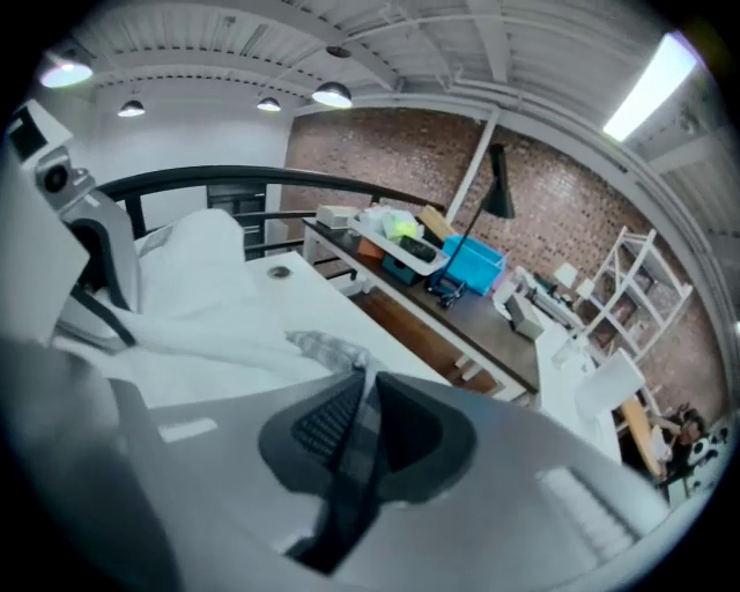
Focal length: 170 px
### How far from the camera would you say pixel (x=517, y=363) is?
1) 74.3 cm
2) 229.3 cm
3) 42.3 cm
4) 130.5 cm
3

### Estimate the camera's range to the black curved railing located at (x=232, y=177).
1) 79.7 cm
2) 52.8 cm
3) 120.4 cm
4) 34.9 cm
2

### Pixel (x=470, y=141) is how far from the camera?
1) 108.0 cm
2) 313.2 cm
3) 183.9 cm
3

### Tell me how far into the scene pixel (x=237, y=200) sits, measured from the camera.
1) 1834.6 cm
2) 450.8 cm
3) 3700.8 cm
4) 909.5 cm
2

